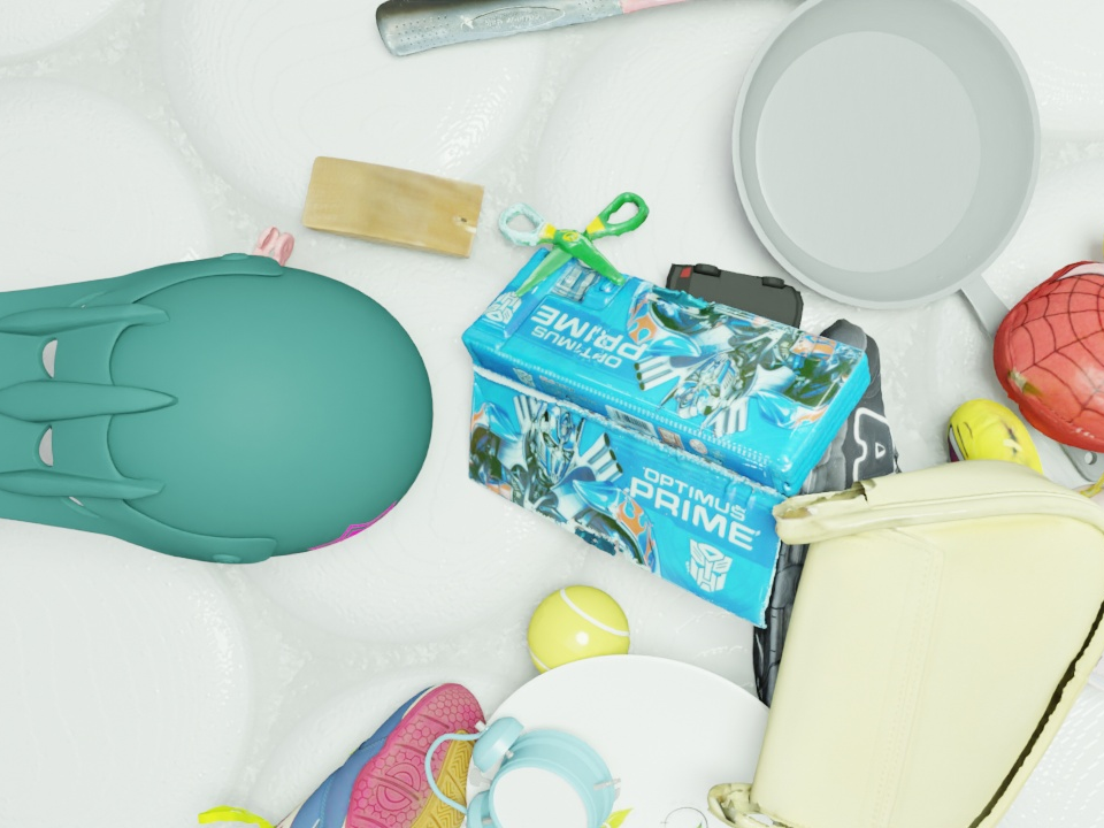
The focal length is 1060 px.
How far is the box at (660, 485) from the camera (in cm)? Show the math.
Edges: (464, 331), (804, 483)
Real span: about 22.1 cm
Span in pixels = sqrt((804 - 464)^2 + (483 - 331)^2) = 372 px
Distance from the camera = focal length * real span / span in pixels = 1060 * 22.1 / 372 = 63.0 cm
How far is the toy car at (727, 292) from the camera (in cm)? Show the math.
Edges: (669, 268), (802, 307)
Real span: about 9.1 cm
Span in pixels = sqrt((802 - 669)^2 + (307 - 268)^2) = 139 px
Distance from the camera = focal length * real span / span in pixels = 1060 * 9.1 / 139 = 69.4 cm
